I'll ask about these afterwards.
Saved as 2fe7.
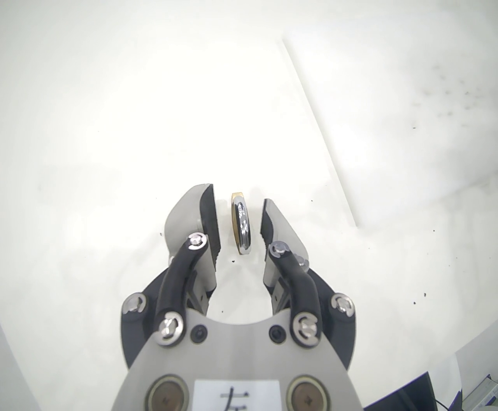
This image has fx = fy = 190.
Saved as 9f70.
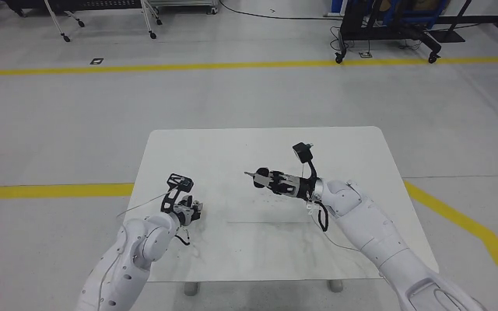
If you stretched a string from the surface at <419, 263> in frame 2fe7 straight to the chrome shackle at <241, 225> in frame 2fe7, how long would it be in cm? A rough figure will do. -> 19 centimeters
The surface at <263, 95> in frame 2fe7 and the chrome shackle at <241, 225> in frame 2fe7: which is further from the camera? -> the surface at <263, 95> in frame 2fe7
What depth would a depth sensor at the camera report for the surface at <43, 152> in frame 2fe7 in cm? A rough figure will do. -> 16 centimeters
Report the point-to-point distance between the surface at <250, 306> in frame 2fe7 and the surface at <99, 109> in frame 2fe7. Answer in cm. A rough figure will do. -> 22 centimeters
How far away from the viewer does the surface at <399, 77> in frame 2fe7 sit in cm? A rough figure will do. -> 17 centimeters
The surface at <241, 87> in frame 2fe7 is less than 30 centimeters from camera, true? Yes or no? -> yes
